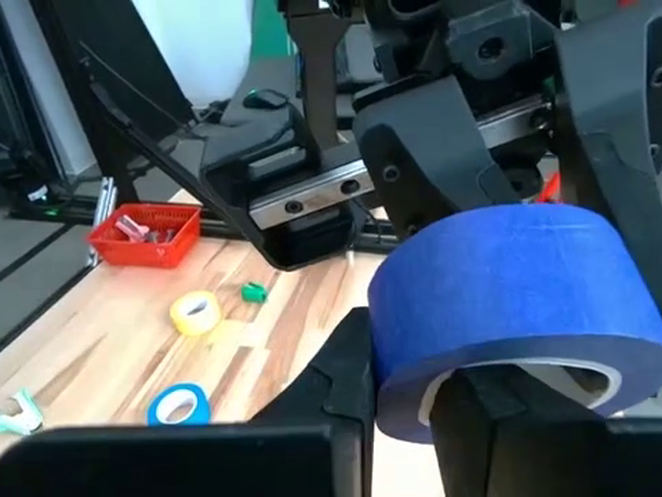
The surface at [410, 28] farther than the white inner core at pixel [606, 374] by (inches)? Reply in plain English. The surface at [410, 28] is 2.0 inches farther back.
Give me the range from the camera to the surface at [541, 62]. I need it in inches. Reply in plain English. Estimated at 4.9 inches.
camera to the surface at [562, 347] distance pls
I need it in inches. Reply in plain English. Depth: 2.8 inches.
Which of these two is further from the camera: the surface at [247, 142], the surface at [10, 337]? Reply in plain English. The farther one is the surface at [10, 337].
